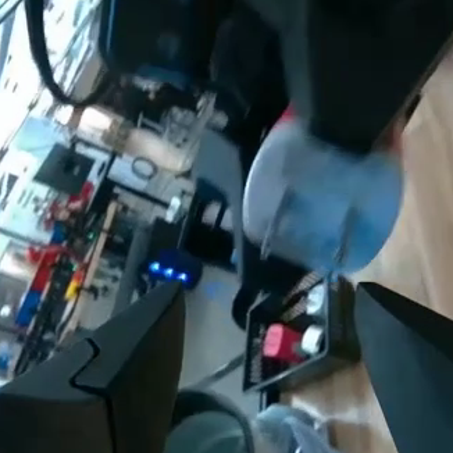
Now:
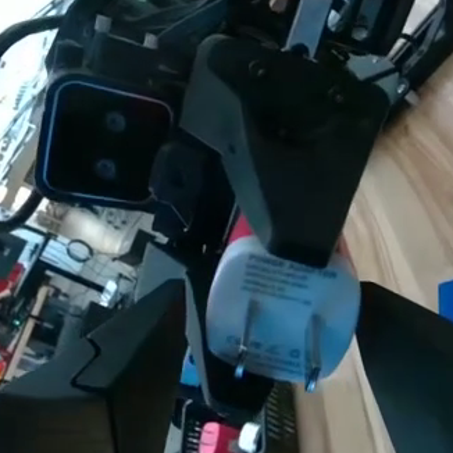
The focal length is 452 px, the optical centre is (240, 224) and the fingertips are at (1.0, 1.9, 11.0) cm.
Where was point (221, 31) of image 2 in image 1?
out of view
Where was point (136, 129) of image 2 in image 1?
[199, 3]
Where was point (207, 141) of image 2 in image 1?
[268, 16]
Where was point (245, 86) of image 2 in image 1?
out of view
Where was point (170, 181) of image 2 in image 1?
[230, 59]
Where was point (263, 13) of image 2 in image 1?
out of view
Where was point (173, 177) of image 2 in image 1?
[233, 55]
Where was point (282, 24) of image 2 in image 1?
out of view
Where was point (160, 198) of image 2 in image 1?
[221, 77]
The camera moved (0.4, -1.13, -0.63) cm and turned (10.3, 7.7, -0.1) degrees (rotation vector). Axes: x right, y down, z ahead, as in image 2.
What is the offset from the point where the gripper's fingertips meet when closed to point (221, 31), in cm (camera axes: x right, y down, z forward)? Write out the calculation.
In image 1: out of view, so can't triangulate
Depth by eye ≈ 15.3 cm
Right of the camera = (x - centre x) * depth / focal length = (221 - 240) * 15.3 / 452 = -0.6 cm
Down from the camera = (y - centre y) * depth / focal length = (31 - 224) * 15.3 / 452 = -6.5 cm
From the fingertips = (right, down, depth) - fingertips = (-0.6, -6.5, 15.3) - (1.0, 1.9, 11.0) = (-1.6, -8.4, 4.3) cm
Between the fingers? no
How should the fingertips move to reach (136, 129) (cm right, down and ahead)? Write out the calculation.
In image 1: (199, 3)
Lens distortion: small
With the camera's turn undone = (199, 3) rotated by (-10.3, -7.7, 0.1) degrees = (142, 93)
Disparity in y = 93 - 129 = -36 px
Pixels from centre = 93 - 224 = -131 px
Depth = (focal length * move down - pixels from centre * move ahead) / disparity = (452 * (-1.13) - (-131) * (-0.63)) / (-36) = (-510.76 - 82.53) / (-36) = -593.29 / (-36) = 16.5 cm
Right of the camera = (x - centre x) * depth / focal length = (136 - 240) * 16.5 / 452 = -3.8 cm
Down from the camera = (y - centre y) * depth / focal length = (129 - 224) * 16.5 / 452 = -3.5 cm
From the fingertips = (right, down, depth) - fingertips = (-3.8, -3.5, 16.5) - (1.0, 1.9, 11.0) = (-4.8, -5.4, 5.5) cm
Between the fingers? no
